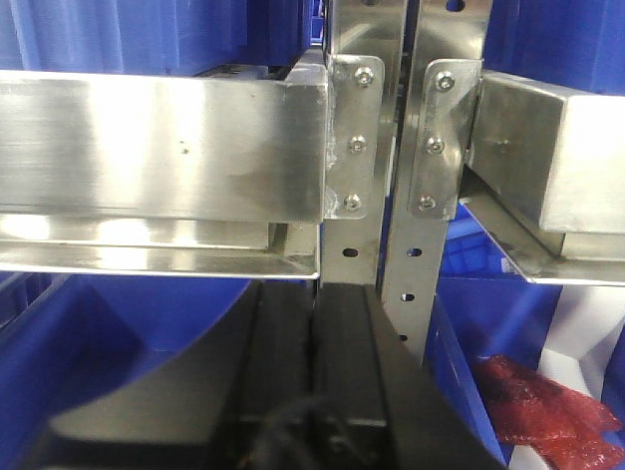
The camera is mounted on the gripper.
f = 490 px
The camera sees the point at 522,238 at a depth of 0.325 m.
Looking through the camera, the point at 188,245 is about 0.287 m away.
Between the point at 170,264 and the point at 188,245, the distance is 0.017 m.
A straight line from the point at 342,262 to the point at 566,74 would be 0.238 m long.
